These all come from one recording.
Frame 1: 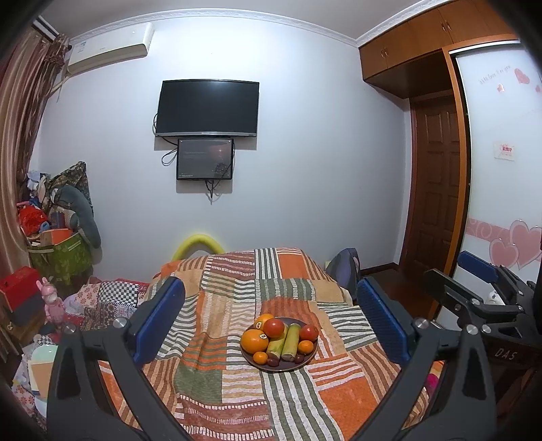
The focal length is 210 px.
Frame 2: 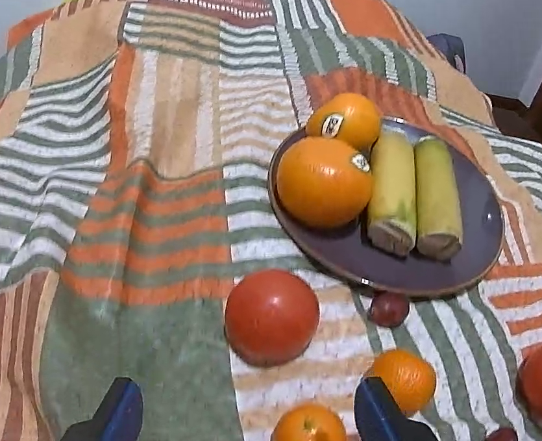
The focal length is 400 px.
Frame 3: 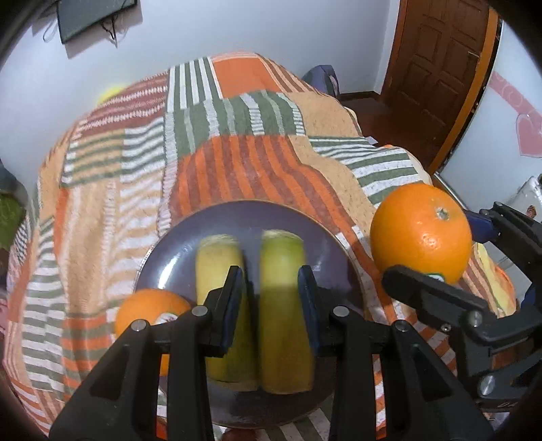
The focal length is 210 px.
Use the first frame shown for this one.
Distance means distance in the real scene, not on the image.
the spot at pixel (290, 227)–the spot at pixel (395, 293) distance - 4.1 ft
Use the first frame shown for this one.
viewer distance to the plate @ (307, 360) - 1.3 ft
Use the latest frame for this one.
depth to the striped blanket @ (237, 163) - 0.8 ft
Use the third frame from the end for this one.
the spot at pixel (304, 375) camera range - 1.2 ft
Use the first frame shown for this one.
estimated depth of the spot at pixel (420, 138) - 5.5 ft
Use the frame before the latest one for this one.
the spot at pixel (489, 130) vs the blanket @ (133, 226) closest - the blanket @ (133, 226)
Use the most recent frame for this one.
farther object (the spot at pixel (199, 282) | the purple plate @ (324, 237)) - the purple plate @ (324, 237)
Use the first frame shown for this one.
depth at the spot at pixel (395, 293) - 5.5 ft
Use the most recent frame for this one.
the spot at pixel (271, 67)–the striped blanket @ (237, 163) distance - 1.0 ft
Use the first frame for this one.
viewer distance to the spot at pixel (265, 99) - 4.6 ft
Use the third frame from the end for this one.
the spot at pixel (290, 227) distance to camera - 5.5 ft
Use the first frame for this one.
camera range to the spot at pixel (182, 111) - 3.9 ft
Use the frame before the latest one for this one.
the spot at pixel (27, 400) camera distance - 0.5 ft
